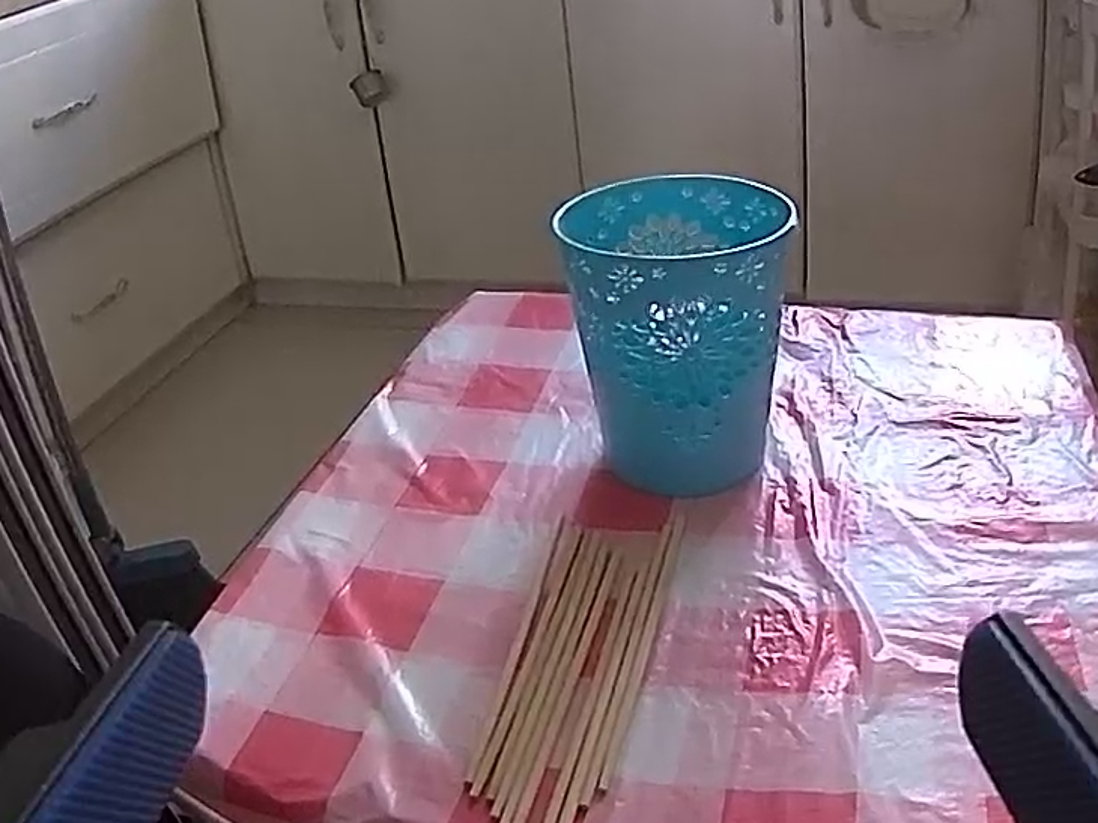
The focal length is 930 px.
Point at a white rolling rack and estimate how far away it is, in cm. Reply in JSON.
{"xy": [1088, 27], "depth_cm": 102.9}
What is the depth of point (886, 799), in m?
0.35
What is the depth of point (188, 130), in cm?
169.9
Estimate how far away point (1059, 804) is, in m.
0.08
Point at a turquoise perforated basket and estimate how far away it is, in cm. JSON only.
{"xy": [661, 265], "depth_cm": 47.1}
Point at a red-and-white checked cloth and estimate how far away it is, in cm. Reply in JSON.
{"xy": [803, 795], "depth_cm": 35.8}
